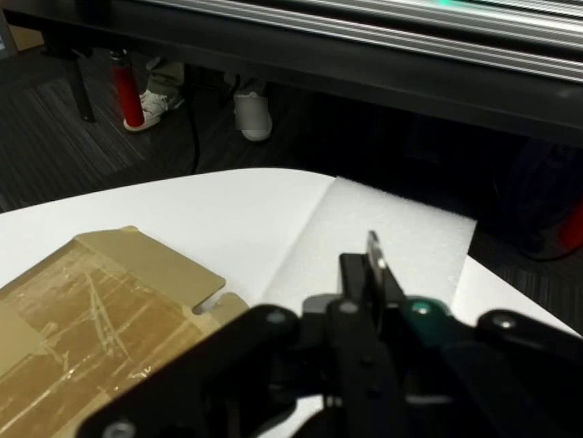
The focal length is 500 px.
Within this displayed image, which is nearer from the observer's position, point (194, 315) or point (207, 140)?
point (194, 315)

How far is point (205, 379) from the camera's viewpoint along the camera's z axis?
0.10m

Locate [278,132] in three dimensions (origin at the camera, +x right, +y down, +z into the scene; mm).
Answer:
(-46, -295, 1709)

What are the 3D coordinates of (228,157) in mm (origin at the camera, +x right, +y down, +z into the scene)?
(-207, -201, 1620)

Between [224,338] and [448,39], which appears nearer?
[224,338]

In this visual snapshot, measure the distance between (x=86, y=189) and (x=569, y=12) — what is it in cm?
143.6

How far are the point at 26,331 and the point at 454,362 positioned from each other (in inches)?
9.43

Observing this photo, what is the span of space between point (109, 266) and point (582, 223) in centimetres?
41.3

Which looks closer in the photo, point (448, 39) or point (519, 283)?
point (448, 39)

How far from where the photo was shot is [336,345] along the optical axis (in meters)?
0.10

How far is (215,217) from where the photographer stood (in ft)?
1.29

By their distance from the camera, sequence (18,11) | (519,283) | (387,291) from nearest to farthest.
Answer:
1. (387,291)
2. (18,11)
3. (519,283)

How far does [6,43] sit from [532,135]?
2310 millimetres

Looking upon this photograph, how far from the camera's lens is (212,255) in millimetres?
366

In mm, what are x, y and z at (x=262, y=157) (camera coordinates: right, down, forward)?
(-95, -201, 1622)

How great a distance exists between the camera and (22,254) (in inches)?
14.33

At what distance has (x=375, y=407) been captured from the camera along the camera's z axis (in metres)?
0.09

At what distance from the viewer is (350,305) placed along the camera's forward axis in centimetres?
12.8

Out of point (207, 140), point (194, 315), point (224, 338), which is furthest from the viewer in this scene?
point (207, 140)

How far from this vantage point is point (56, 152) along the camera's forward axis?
165.0 centimetres

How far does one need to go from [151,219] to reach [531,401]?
0.34 metres

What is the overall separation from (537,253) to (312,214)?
1.19 m

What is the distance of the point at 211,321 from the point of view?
0.25m
